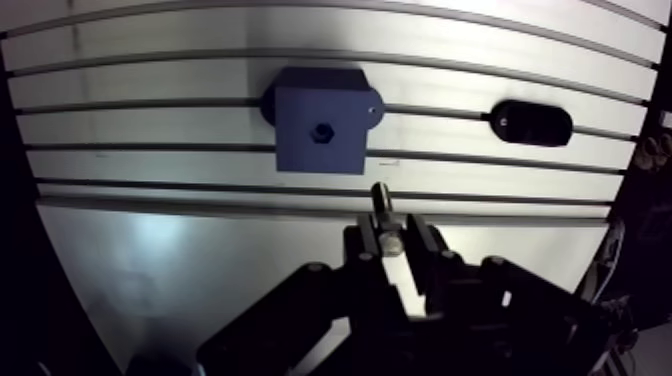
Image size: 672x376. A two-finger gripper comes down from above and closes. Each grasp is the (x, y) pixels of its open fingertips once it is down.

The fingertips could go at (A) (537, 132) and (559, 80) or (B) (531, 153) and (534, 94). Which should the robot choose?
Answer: B

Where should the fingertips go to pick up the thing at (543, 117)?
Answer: [[527, 149], [538, 98]]

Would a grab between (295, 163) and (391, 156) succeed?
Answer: No

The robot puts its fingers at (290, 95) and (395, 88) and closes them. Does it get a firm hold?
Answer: No

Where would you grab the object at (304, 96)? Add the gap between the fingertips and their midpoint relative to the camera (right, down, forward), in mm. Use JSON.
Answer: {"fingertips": [[270, 117], [373, 120]], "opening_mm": 90, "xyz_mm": [0, -64, 330]}

